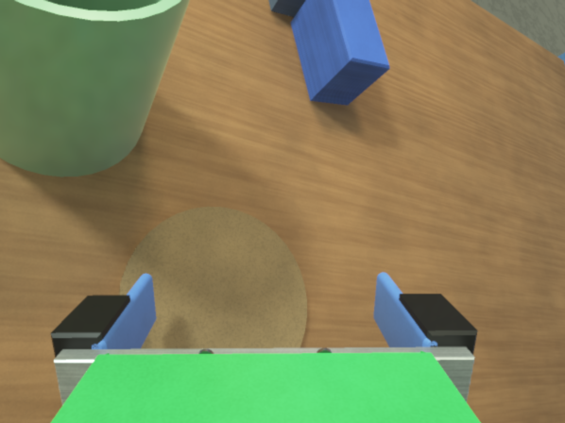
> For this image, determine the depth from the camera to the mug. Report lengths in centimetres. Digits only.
11.6
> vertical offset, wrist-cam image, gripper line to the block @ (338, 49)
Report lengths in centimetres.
11.7 up
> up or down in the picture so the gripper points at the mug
up
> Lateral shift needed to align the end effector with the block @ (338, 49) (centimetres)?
4.8 right
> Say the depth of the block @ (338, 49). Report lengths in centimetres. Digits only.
24.3
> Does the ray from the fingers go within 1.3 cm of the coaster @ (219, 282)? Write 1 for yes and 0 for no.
0
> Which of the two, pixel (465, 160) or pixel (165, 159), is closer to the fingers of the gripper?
pixel (165, 159)
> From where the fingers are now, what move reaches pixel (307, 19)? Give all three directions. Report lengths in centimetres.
3.1 right, then 14.3 up, then 15.2 forward
